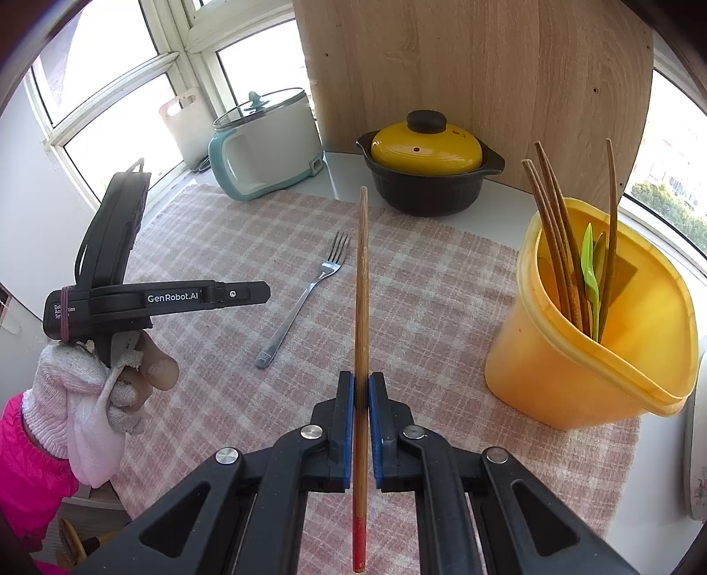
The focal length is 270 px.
Q1. depth check: the spot at pixel (430, 166) vs the spot at pixel (168, 274), which is farther
A1. Comparing how far the spot at pixel (430, 166) and the spot at pixel (168, 274) are from the camera, the farther is the spot at pixel (168, 274).

Q2. Compared with the spot at pixel (222, 274), is the spot at pixel (509, 278) farther from the camera?
A2. no

Q3. Of the spot at pixel (492, 99) and the spot at pixel (188, 130), which sits deeper in the scene?
A3. Given the spot at pixel (492, 99) and the spot at pixel (188, 130), the farther one from the lens is the spot at pixel (188, 130).

Q4. is the camera less than 49 cm away from the spot at pixel (457, 216)
A4. yes

